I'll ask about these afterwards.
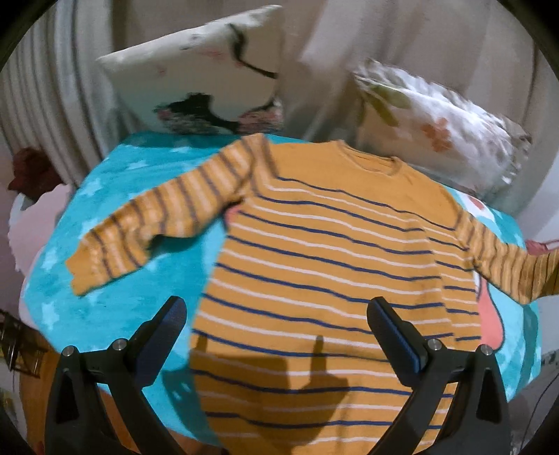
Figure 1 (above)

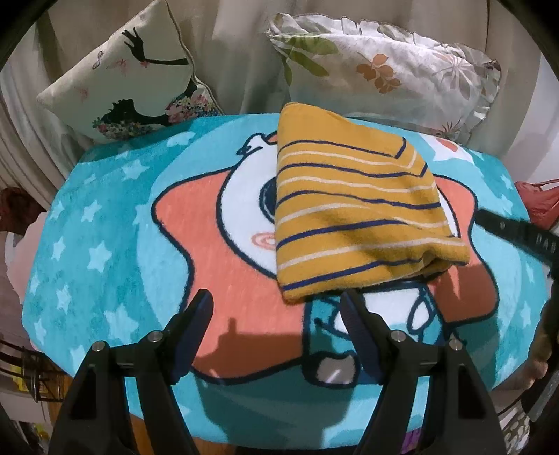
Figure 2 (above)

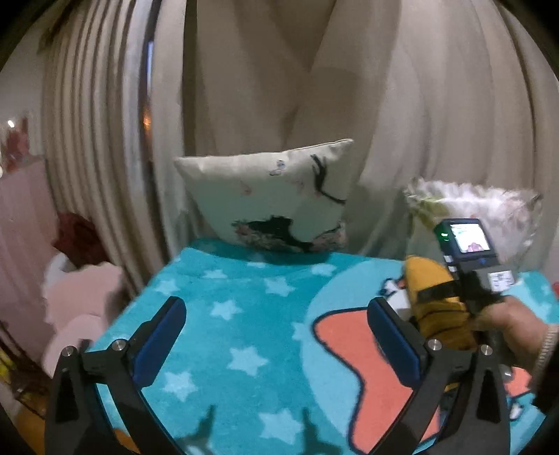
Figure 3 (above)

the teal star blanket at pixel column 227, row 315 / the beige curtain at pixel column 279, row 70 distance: 49.3 cm
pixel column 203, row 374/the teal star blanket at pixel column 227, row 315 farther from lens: the teal star blanket at pixel column 227, row 315
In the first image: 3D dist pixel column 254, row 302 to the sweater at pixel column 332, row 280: 9.0 cm
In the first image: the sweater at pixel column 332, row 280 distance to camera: 23.4 cm
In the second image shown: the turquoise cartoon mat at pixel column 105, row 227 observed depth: 25.7 cm
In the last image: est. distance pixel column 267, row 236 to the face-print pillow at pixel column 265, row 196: 10.2 cm
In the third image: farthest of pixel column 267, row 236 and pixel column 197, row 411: pixel column 267, row 236
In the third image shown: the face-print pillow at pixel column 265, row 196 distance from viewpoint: 38.7 cm
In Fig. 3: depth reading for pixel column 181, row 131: 44.0 cm
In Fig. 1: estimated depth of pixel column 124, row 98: 29.0 cm
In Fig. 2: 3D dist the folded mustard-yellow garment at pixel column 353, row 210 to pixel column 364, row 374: 15.9 cm
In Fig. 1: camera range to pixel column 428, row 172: 36.9 cm
